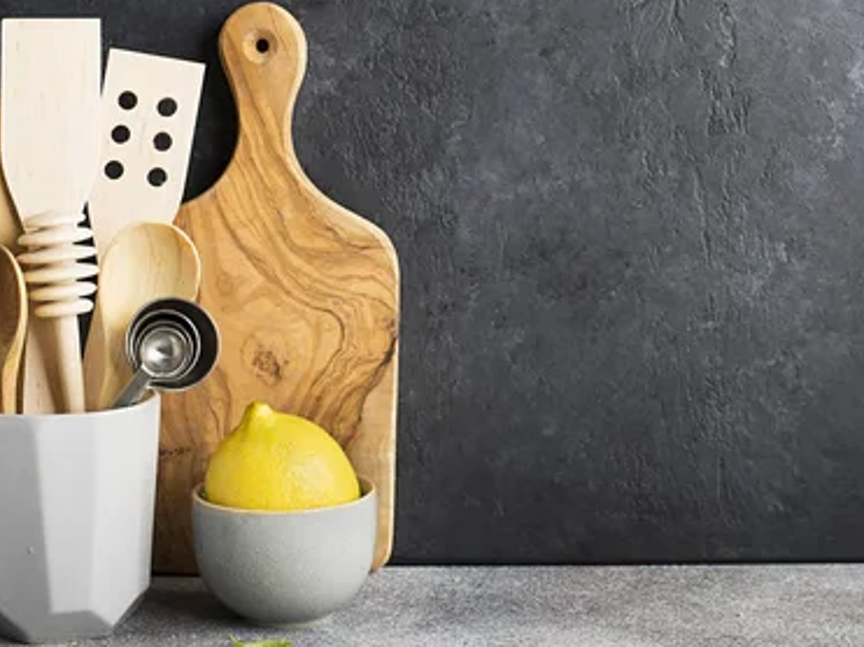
Length of the gray ceramic bowl (cm)? Number only.
Answer:
8.1
Report the depth value at the yellow lemon. In cm, please. Number only.
Answer:
112.8
